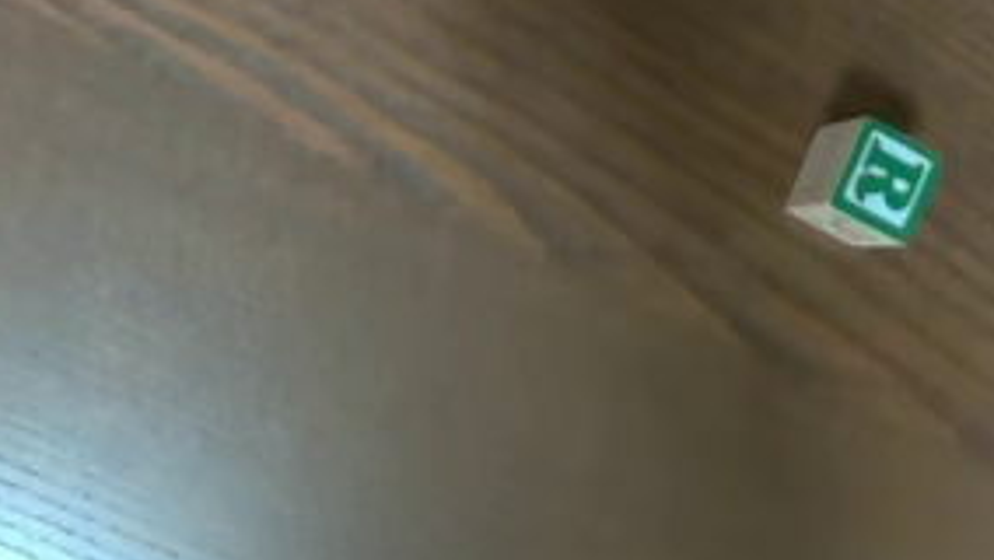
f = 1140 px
Looking at the cube at (x=869, y=183), how wide is it? Roughly is fine. -> about 39 millimetres
